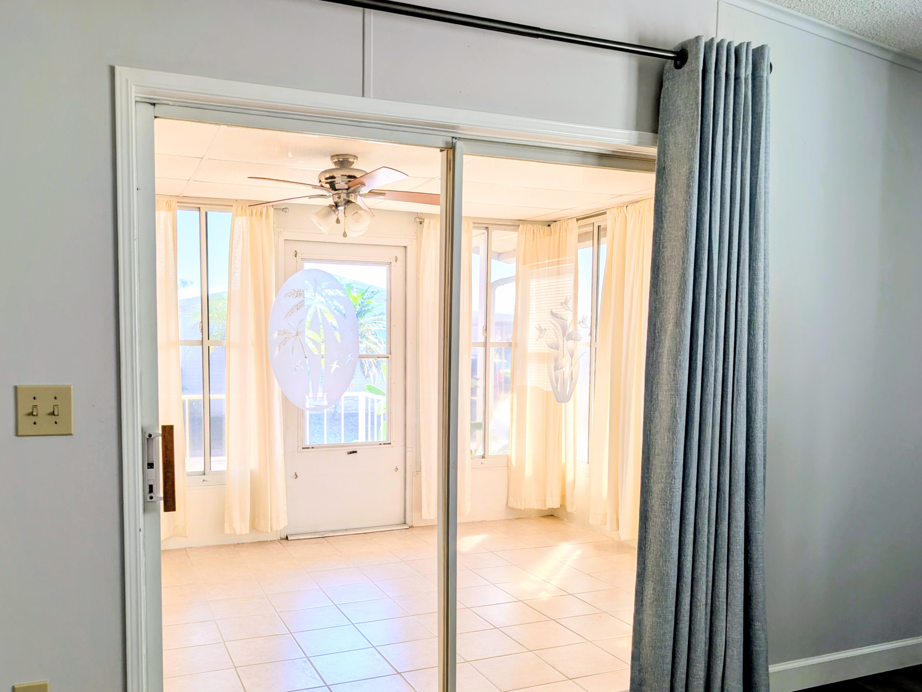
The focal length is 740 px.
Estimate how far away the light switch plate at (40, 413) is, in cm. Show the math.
Opposite edges: (16, 410), (72, 410)
Actual size ≈ 13.6 cm
Size in pixels = 72 − 16 = 56 px
Distance from the camera = focal length × actual size / size in pixels = 740 × 13.6 / 56 = 179.7 cm
